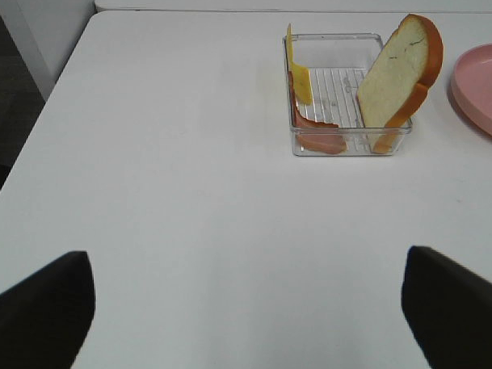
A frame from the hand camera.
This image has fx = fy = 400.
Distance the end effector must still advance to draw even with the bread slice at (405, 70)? Approx. 13.2 inches
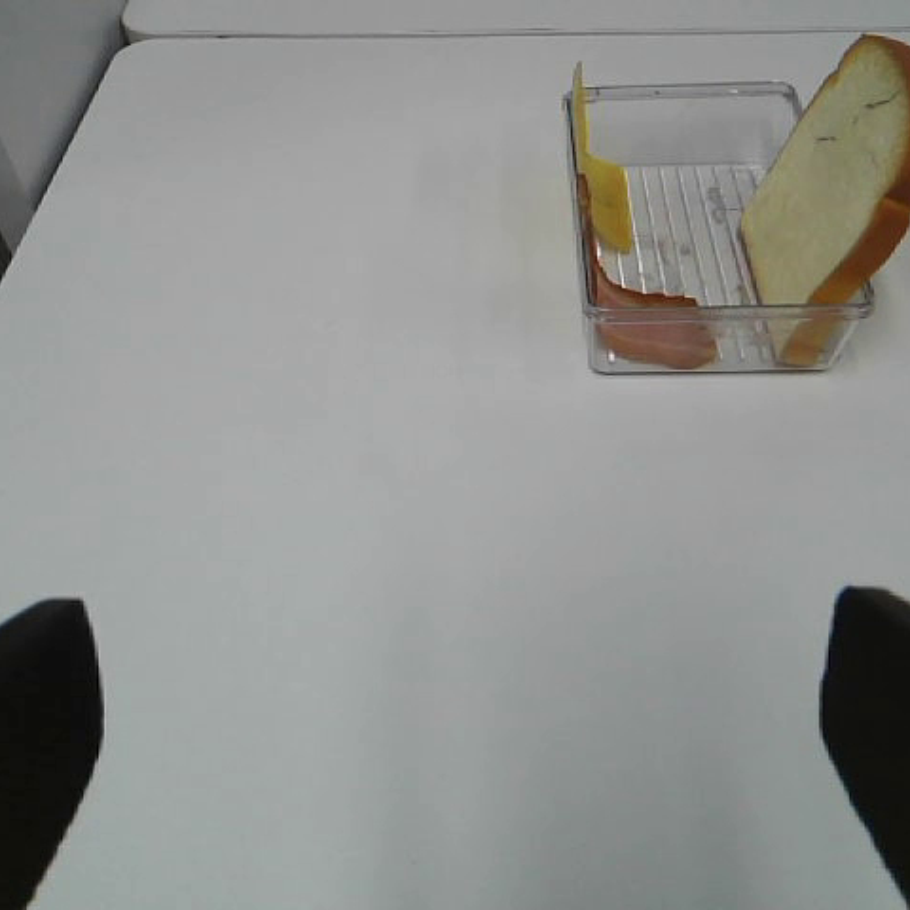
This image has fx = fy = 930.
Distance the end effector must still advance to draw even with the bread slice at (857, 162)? Approx. 13.0 inches
